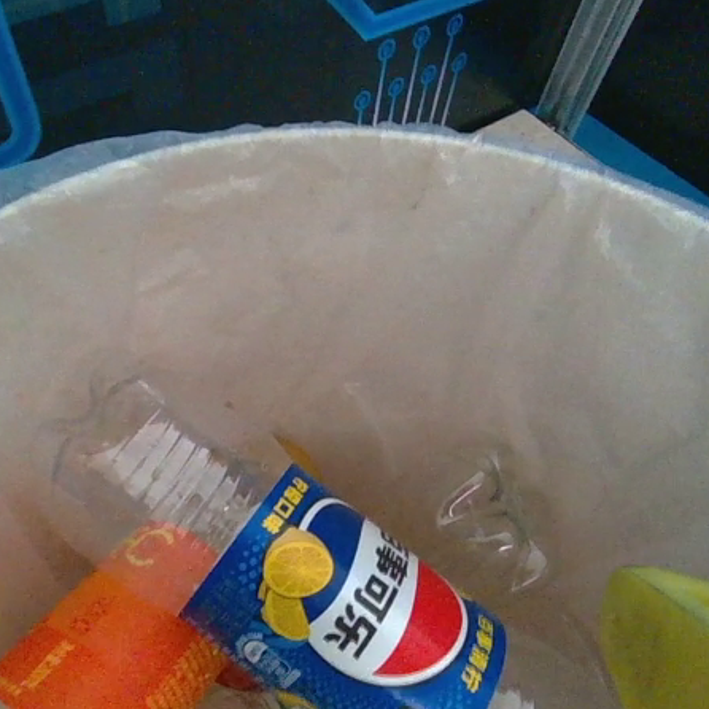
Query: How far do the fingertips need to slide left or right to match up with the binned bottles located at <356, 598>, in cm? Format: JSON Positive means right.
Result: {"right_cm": 1.6}
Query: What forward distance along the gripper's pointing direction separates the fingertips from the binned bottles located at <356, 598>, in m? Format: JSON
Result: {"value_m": 0.047}
